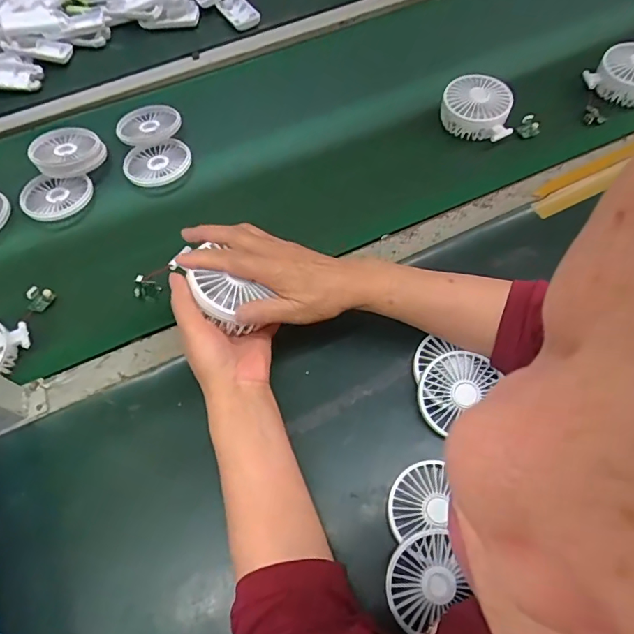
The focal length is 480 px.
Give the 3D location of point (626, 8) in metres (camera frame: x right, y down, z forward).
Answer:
(0.497, -0.496, 0.771)

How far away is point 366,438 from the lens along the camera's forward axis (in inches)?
19.14

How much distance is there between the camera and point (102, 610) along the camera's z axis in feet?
1.412

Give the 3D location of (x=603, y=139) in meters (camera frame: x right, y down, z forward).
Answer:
(0.376, -0.232, 0.629)

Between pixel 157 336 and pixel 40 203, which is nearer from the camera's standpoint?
pixel 157 336

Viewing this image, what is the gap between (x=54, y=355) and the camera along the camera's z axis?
0.548 m

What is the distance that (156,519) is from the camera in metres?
0.468

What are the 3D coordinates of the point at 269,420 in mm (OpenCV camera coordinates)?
(-40, 87, 401)

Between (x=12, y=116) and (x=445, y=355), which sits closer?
(x=445, y=355)

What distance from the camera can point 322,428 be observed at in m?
0.480

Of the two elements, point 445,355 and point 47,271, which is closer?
point 445,355

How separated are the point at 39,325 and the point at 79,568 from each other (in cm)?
26.8

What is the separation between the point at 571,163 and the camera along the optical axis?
0.606 metres

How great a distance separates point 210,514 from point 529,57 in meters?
0.800

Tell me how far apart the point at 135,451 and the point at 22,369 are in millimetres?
167

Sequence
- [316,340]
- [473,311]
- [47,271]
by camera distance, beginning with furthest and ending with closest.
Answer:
[47,271]
[316,340]
[473,311]

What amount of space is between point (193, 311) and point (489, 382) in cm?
29.6

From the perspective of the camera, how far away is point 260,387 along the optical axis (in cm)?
40.9

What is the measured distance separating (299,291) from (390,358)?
0.488 feet

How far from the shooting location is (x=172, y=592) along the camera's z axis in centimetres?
44.3

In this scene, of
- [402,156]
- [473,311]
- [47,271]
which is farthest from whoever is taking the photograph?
[402,156]

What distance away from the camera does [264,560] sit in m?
0.356

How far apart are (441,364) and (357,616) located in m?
0.237
